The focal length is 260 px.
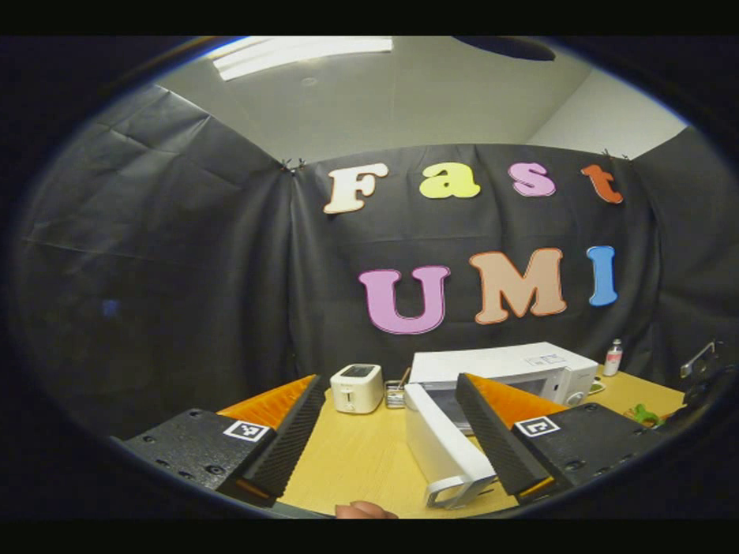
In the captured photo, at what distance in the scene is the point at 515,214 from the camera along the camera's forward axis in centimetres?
77.1

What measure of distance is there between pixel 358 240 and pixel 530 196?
687 mm

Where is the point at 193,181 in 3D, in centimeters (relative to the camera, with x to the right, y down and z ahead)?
(-57.2, -35.0, 60.2)

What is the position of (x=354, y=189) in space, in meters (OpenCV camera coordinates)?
(-0.062, -0.394, 0.937)

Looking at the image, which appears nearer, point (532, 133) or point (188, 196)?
point (188, 196)

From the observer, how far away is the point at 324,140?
139.9 cm

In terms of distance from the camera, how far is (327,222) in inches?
36.99

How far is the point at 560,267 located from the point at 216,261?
114.9 cm

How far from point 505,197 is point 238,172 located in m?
1.001

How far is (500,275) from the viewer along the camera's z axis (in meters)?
0.757

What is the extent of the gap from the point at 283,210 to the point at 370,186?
37.4 centimetres

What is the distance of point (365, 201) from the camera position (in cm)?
91.7

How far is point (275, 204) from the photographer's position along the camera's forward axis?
954mm

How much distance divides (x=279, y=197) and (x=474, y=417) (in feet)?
3.538

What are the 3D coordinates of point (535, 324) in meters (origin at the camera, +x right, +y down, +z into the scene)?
(0.561, 0.182, 0.704)

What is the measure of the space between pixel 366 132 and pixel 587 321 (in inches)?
63.55

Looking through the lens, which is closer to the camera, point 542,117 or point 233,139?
point 233,139

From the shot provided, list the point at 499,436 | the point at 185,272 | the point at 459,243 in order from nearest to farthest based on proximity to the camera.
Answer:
the point at 499,436 → the point at 185,272 → the point at 459,243

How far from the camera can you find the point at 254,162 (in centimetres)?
84.6

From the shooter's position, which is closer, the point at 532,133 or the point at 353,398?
the point at 353,398

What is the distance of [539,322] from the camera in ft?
2.296

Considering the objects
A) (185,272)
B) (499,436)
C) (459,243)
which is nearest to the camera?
(499,436)

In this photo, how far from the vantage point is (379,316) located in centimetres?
84.9
